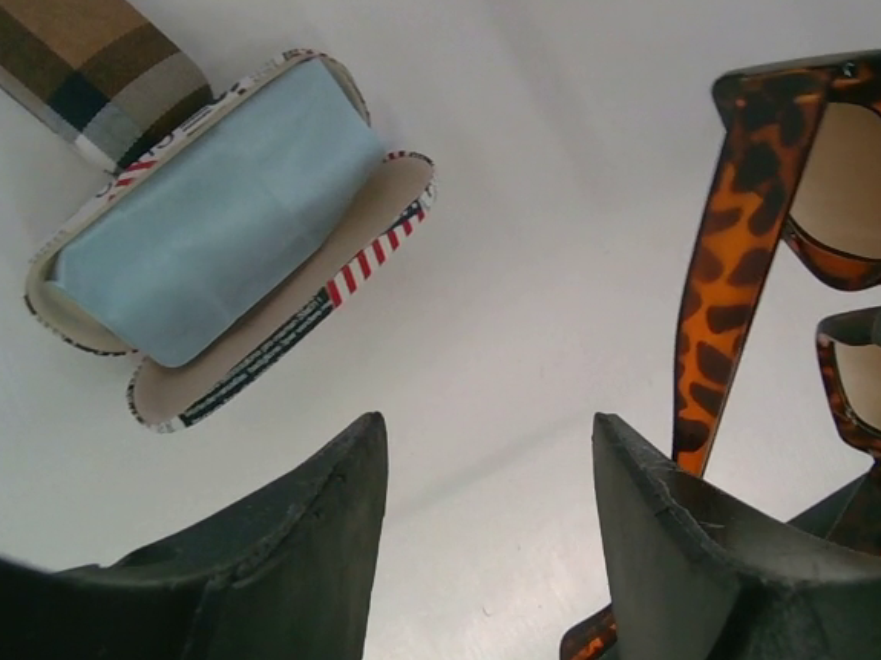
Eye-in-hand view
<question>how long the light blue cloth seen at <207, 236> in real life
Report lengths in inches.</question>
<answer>The longest side of the light blue cloth seen at <207, 236> is approximately 5.4 in.</answer>
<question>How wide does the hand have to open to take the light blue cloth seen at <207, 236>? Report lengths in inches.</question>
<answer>Measured across, the light blue cloth seen at <207, 236> comes to 2.6 in.</answer>
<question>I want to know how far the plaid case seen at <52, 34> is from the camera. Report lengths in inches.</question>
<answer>The distance from the camera to the plaid case seen at <52, 34> is 10.2 in.</answer>
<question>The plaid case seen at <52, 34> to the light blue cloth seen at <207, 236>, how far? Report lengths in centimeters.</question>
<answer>Between the plaid case seen at <52, 34> and the light blue cloth seen at <207, 236>, the distance is 9.6 cm.</answer>
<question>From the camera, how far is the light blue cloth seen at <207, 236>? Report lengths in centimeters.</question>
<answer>The camera sees the light blue cloth seen at <207, 236> at a depth of 27.9 cm.</answer>
